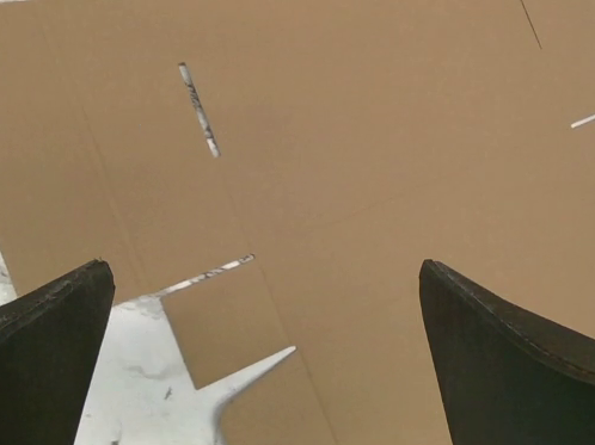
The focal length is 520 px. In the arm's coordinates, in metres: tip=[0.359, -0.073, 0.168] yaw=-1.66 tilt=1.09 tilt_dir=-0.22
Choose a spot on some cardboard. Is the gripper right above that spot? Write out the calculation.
Cardboard: at (402, 45)
Where the gripper would land: (206, 291)
Offset right in the picture ≈ 0.126 m
Offset up in the picture ≈ 0.166 m
Picture right, in the arm's axes = (cos(yaw), sin(yaw)) = (cos(-1.66), sin(-1.66)) = (-0.089, -0.996)
Picture up, in the arm's axes = (-sin(yaw), cos(yaw)) = (0.996, -0.089)
Move = offset right × picture right + offset up × picture up = 0.126 × (-0.089, -0.996) + 0.166 × (0.996, -0.089) = (0.154, -0.140) m
Goal = tip + move = (0.359, -0.073) + (0.154, -0.140) = (0.513, -0.213) m
Distance to move = √(0.154² + (-0.140)²) = 0.208 m
Lined up (within 0.02 m)? 0.208 ≥ 0.02, so no
